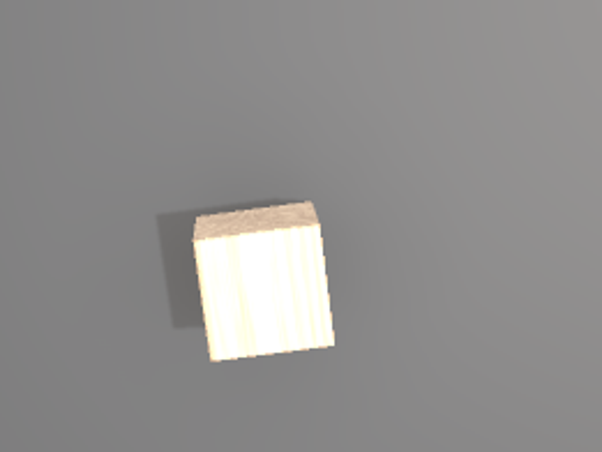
the cube near (264, 282) depth value: 28.2 cm
depth at the point at (328, 190): 30.9 cm
the point at (68, 181)–the cube near (264, 282) distance: 6.1 cm
3D dist the point at (10, 326) to the point at (134, 439): 4.5 cm
the point at (328, 190) to the point at (268, 21) dist: 4.5 cm
depth to the point at (10, 326): 31.1 cm
